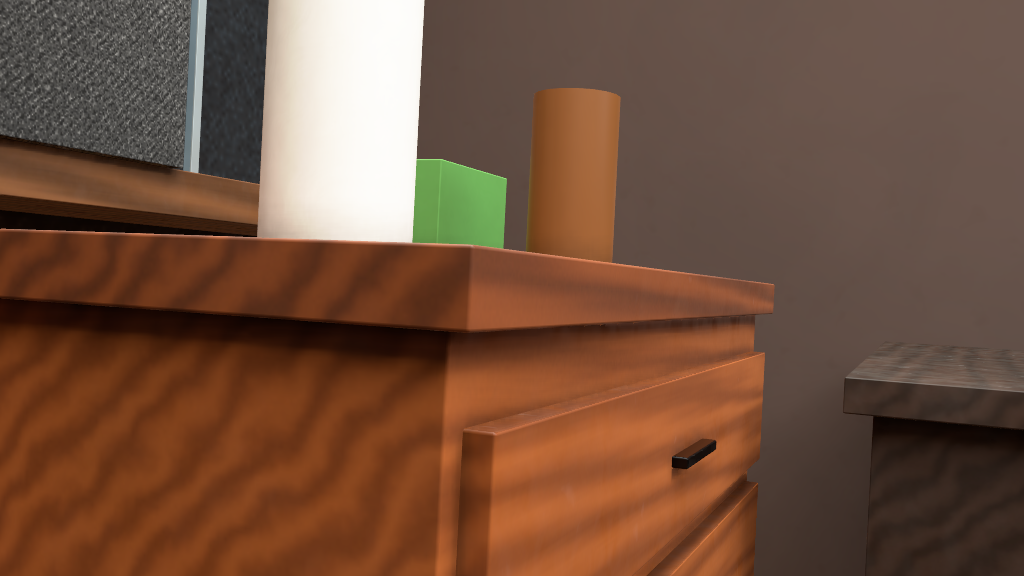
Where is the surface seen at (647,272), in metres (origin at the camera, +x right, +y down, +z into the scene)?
(0.099, -0.011, 0.708)

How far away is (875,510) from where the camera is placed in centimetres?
106.9

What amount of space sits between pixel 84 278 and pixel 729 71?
195.3 centimetres

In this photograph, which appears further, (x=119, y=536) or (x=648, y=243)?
(x=648, y=243)

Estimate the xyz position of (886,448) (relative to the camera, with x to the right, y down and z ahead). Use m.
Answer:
(0.412, 0.176, 1.065)

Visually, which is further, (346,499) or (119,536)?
(119,536)

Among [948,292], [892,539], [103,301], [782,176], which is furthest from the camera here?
[782,176]

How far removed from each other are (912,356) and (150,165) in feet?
3.934

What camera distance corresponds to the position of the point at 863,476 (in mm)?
2135

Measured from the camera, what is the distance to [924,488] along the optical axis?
1049 mm

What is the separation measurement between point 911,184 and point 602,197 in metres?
1.296

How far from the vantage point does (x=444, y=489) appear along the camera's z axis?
0.466 m

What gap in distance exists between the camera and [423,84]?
258.4cm

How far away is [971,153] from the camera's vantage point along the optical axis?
2.060 metres

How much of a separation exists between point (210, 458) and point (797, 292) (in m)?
1.865

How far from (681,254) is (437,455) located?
189.7cm

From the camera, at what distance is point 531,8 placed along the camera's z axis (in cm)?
246.5

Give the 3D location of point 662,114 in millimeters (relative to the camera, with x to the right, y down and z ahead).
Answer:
(361, -417, 2326)

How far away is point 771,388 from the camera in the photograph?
7.270 ft

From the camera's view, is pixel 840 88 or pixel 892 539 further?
pixel 840 88

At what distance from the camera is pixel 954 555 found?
103.7 centimetres

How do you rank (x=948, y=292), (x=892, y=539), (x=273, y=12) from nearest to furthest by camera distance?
(x=273, y=12), (x=892, y=539), (x=948, y=292)

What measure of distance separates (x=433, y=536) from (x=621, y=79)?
6.653ft
